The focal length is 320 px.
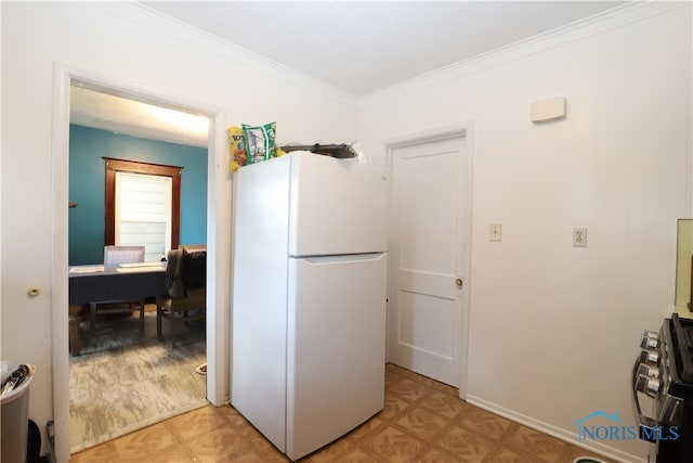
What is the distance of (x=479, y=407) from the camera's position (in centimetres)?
225

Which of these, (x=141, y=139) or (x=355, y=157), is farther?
(x=141, y=139)

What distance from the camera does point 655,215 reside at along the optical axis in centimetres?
163

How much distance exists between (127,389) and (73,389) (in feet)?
1.25

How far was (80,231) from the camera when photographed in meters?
4.25

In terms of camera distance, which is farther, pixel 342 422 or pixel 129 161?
pixel 129 161

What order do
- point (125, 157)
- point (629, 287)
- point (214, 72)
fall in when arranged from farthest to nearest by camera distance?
point (125, 157) → point (214, 72) → point (629, 287)

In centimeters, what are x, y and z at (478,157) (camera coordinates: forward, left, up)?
(228, -93, 52)

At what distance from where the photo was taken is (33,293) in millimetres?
1550

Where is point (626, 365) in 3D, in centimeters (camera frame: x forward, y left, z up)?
(172, -150, -72)

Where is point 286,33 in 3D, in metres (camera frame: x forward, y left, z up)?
(2.03, 0.38, 1.25)

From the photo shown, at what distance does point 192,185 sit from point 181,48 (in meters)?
3.50

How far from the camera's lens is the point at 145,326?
393cm

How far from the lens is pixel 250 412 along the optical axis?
6.58 feet

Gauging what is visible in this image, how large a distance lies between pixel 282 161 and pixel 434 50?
1357mm

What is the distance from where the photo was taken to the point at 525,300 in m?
2.06

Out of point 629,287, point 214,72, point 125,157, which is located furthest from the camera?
point 125,157

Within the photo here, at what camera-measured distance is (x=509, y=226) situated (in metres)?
2.13

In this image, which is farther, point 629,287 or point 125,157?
point 125,157

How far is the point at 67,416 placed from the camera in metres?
1.66

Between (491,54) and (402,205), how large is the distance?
4.18 feet

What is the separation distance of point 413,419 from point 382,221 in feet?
4.29

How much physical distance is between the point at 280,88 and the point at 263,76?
0.15 meters
